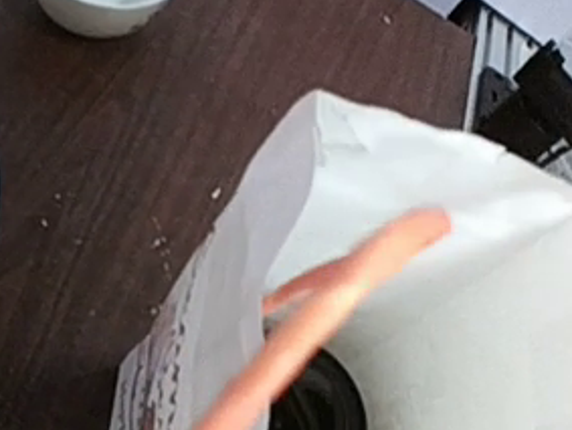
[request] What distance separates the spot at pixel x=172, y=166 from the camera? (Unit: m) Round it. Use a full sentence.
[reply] The range from the camera to the spot at pixel x=172, y=166 is 0.48 m.
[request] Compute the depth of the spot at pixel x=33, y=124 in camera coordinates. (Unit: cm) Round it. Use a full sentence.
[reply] The spot at pixel x=33, y=124 has a depth from the camera of 45 cm.
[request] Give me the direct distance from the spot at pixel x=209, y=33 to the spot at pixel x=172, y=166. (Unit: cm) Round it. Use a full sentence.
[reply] The spot at pixel x=172, y=166 lies at a distance from the spot at pixel x=209, y=33 of about 15 cm.
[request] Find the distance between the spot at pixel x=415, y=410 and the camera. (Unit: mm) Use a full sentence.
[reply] The spot at pixel x=415, y=410 has a depth from the camera of 273 mm.
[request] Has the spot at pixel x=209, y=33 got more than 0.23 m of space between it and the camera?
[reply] yes
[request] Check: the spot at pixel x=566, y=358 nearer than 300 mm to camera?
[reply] yes
